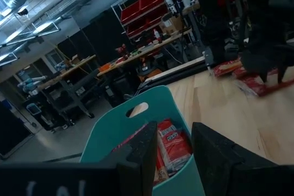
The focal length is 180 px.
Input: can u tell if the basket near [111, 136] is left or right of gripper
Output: With the gripper as reference, the basket near [111, 136] sits to the left.
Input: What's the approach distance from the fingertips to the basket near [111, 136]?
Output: For the fingertips to be even with the basket near [111, 136], the arm must advance 258 millimeters.
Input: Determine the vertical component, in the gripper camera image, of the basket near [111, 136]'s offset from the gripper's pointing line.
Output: To line the gripper up with the basket near [111, 136] in its own frame, it must move 165 millimeters down.
